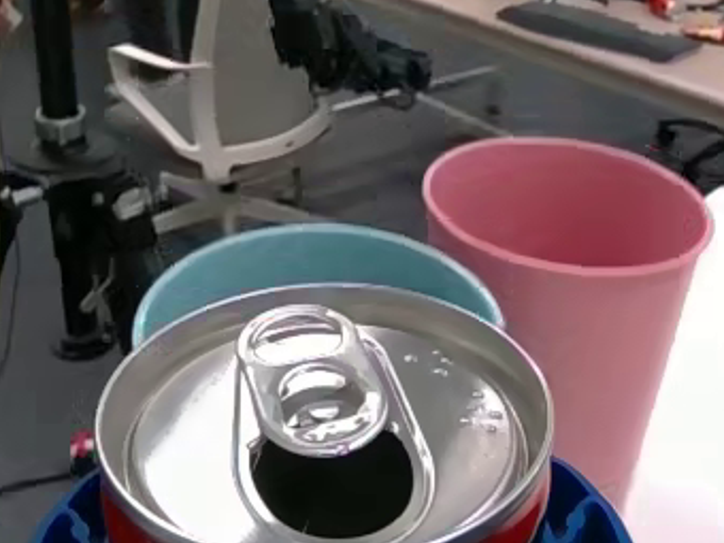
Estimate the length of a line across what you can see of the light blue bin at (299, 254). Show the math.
Real span ≈ 15.2 cm
Edge pixels: (151, 287), (466, 271)
Apparent span = √((466 − 151)² + (287 − 271)²) = 315 px
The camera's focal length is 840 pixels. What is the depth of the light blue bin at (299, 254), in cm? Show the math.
Depth = focal length × real span ÷ apparent span = 840 × 15.2 ÷ 315 = 40.5 cm
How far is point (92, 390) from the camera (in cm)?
187.6
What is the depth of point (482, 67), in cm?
347.6
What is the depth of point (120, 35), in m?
4.035
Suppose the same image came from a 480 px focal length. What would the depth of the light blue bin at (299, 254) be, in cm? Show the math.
Depth = focal length × real span ÷ apparent span = 480 × 15.2 ÷ 315 = 23.2 cm
